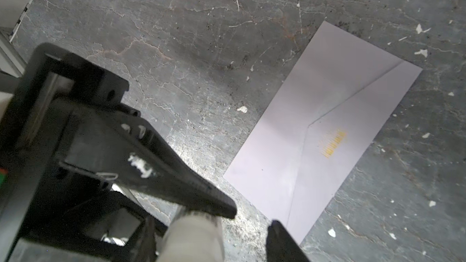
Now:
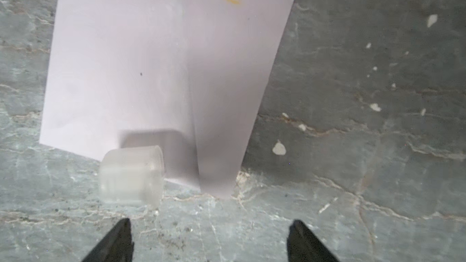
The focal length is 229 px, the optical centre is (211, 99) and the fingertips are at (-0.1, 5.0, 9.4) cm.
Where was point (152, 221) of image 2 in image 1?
[254, 238]
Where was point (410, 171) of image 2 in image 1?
out of view
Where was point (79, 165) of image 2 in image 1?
[234, 193]
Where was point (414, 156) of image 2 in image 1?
out of view
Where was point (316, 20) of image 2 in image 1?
[365, 178]
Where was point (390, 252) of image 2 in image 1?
out of view
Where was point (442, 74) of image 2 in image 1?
[437, 236]
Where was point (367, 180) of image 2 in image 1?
out of view
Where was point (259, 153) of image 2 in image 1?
[320, 230]
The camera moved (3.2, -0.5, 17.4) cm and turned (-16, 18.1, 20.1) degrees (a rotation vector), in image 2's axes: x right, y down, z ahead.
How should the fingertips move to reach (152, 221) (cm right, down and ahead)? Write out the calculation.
Same point in image 1: (254, 238)
Lens distortion: small, but non-square pixels can throw off triangulation
Estimated depth ≈ 13.7 cm
Right of the camera ≈ -3.5 cm
Down from the camera ≈ 6.8 cm
Offset = (right, down, depth) - fingertips = (-3.5, 6.8, 13.7) - (-0.1, 5.0, 9.4) = (-3.4, 1.8, 4.3) cm
Between the fingers? no
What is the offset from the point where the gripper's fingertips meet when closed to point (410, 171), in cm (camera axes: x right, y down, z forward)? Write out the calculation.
Same point in image 1: out of view, so can't triangulate
Estimated depth ≈ 13.1 cm
Right of the camera ≈ 11.5 cm
Down from the camera ≈ 3.9 cm
Offset = (right, down, depth) - fingertips = (11.5, 3.9, 13.1) - (-0.1, 5.0, 9.4) = (11.6, -1.1, 3.7) cm
Between the fingers? no
